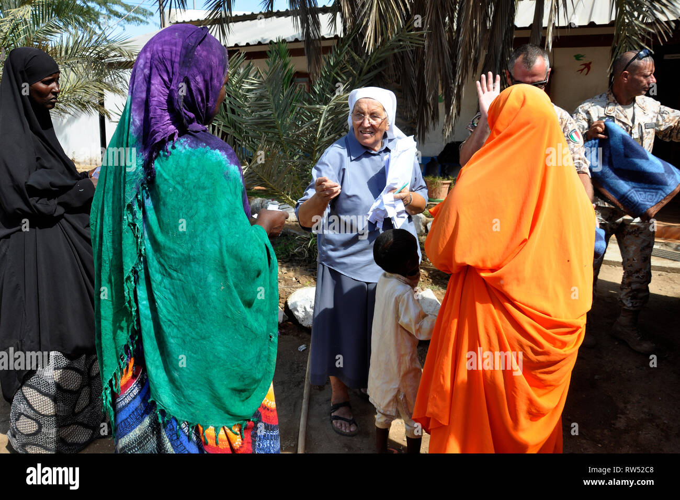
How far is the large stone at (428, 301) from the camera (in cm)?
416.4
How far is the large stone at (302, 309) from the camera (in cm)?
435.2
